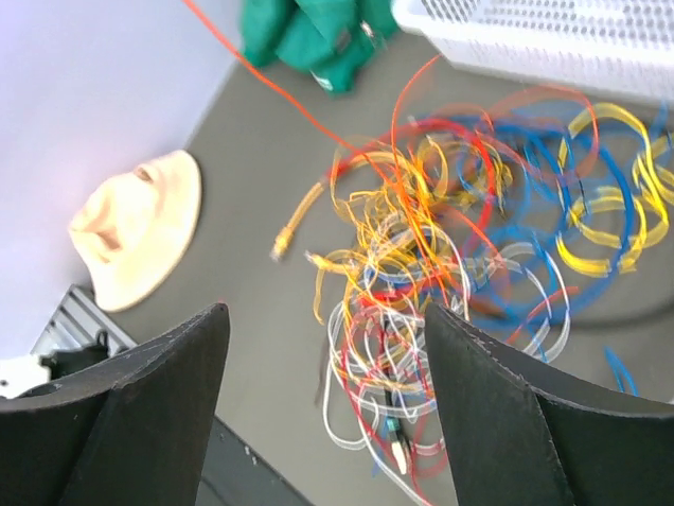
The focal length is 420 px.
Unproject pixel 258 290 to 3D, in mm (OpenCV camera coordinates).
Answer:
(-103, 49, 543)

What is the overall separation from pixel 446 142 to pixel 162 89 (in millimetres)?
533

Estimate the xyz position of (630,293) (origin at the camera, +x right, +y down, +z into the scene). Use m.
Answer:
(0.252, 0.035, 0.352)

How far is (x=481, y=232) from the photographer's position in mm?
427

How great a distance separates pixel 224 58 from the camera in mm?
778

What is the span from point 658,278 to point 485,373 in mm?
350

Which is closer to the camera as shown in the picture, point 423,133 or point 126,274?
point 423,133

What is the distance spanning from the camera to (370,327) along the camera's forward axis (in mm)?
443

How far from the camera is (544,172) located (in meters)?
0.418

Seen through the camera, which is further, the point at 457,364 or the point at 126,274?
the point at 126,274

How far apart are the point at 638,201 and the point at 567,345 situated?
0.145 metres

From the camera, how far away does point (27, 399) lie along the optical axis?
0.067 m

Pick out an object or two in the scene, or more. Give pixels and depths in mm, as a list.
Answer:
- tan mask (130, 231): 650 mm

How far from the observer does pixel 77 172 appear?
68.2 centimetres

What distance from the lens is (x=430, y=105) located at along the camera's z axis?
51.7 centimetres

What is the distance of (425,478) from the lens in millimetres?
375

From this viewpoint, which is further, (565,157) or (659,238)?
(565,157)

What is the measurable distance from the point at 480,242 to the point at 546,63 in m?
0.188
